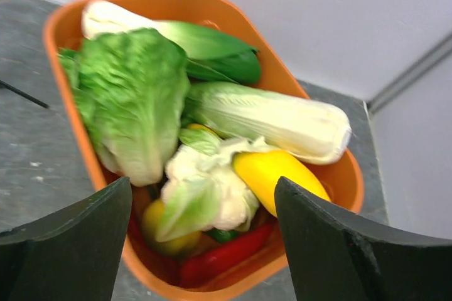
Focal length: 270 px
In this shot, the vertical image direction of the orange tub at pixel (215, 14) with respect to the yellow mango at pixel (259, 167) is up.
The sideways direction that takes the gripper away from the yellow mango at pixel (259, 167) is left.
Direction to move the gripper sideways, away from the orange tub at pixel (215, 14): left.
